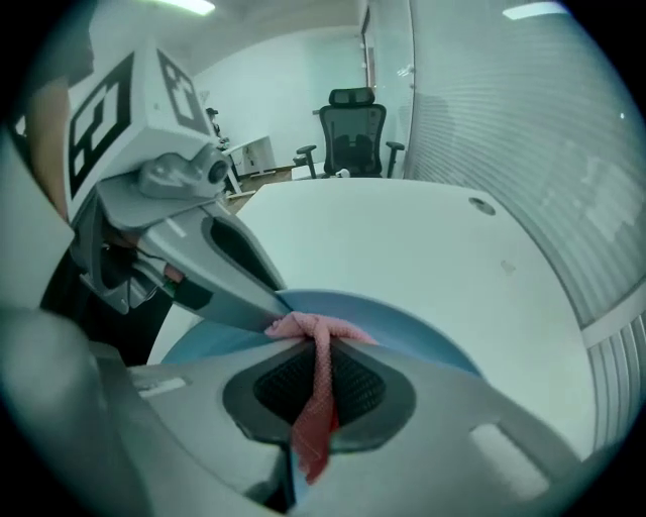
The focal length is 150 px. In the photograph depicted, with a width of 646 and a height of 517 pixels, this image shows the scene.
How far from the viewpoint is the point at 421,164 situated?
2.275ft

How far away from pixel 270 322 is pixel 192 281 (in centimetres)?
6.2

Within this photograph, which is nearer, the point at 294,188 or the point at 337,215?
the point at 337,215

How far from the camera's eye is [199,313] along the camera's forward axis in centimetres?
8.3

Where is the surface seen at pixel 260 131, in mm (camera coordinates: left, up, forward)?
(1207, 2376, 2236)

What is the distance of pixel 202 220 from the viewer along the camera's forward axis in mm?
94

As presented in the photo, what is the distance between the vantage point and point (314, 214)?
0.238 m

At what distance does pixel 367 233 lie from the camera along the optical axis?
0.650 ft

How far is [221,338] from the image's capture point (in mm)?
112

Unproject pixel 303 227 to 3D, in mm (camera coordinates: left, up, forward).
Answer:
(32, 45, 219)

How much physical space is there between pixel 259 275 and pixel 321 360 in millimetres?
87

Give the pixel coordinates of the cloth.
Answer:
(316, 379)

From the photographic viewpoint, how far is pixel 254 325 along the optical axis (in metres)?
0.103

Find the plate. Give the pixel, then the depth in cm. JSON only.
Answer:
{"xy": [410, 326], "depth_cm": 10.2}

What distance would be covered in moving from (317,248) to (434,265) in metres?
0.142

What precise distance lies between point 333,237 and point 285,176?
9.761 ft

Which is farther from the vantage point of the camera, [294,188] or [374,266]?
[294,188]

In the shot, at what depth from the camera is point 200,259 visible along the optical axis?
75mm

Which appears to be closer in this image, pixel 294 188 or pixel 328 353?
pixel 328 353
